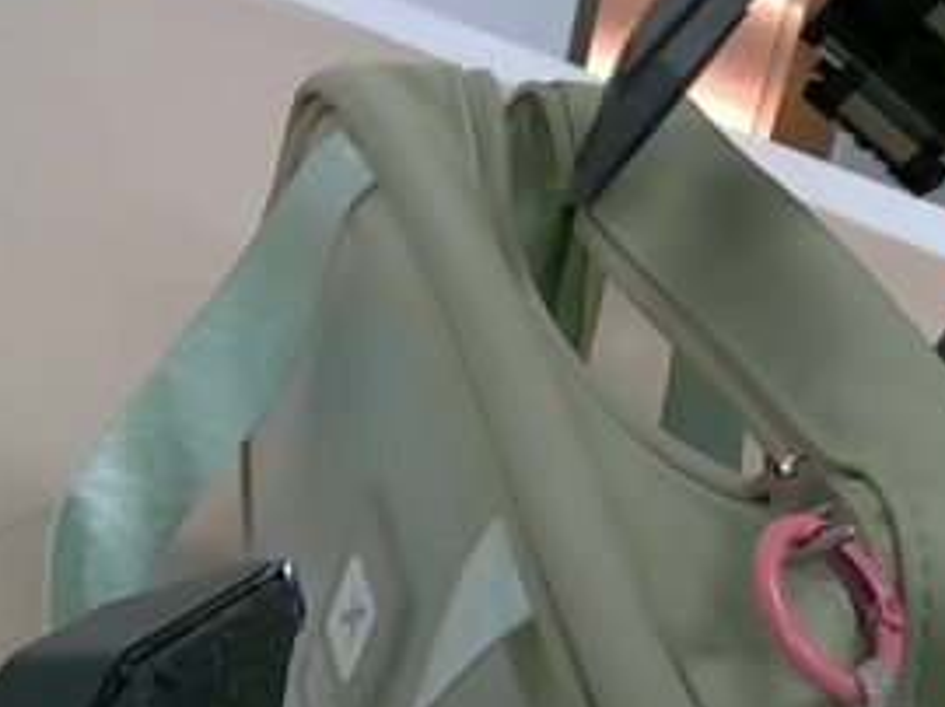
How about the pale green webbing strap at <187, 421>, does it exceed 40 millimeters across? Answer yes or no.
no
